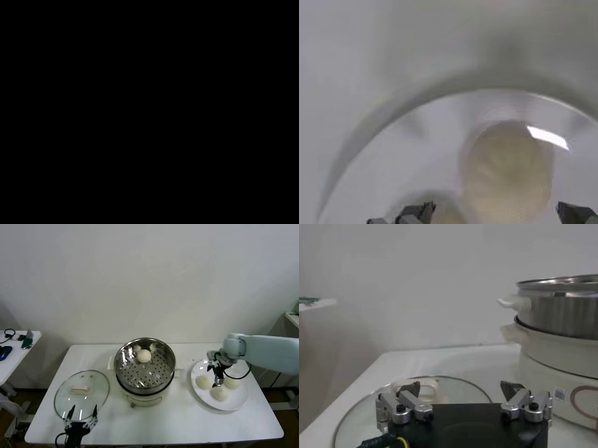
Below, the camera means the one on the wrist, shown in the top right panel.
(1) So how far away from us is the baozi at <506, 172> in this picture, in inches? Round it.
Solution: 11 in
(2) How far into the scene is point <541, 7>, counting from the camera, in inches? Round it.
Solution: 12 in
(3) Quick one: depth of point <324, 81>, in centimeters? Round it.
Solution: 30 cm
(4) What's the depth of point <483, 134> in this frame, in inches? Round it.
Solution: 11 in
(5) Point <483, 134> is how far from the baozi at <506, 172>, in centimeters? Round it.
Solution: 4 cm
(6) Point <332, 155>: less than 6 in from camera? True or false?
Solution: false
